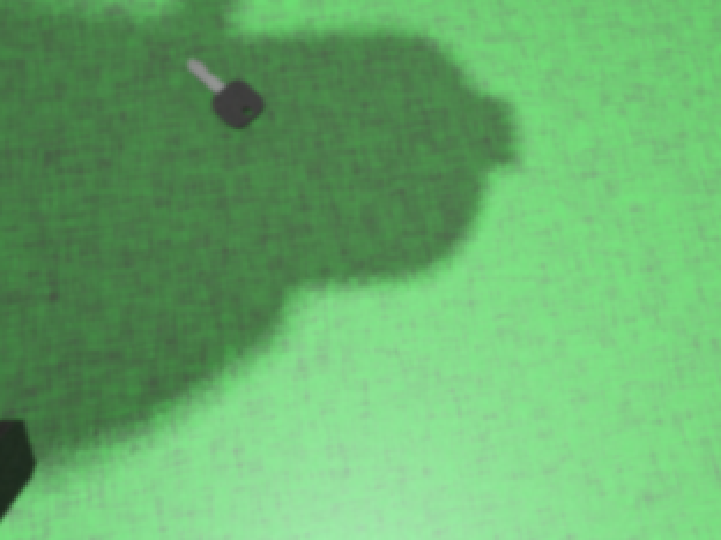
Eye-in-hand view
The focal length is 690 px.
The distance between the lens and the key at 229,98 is 11.9 in.
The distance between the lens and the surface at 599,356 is 11.5 in.
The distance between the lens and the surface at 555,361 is 11.5 in.
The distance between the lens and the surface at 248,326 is 11.4 in.
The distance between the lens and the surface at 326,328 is 11.4 in.
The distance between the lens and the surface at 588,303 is 11.7 in.
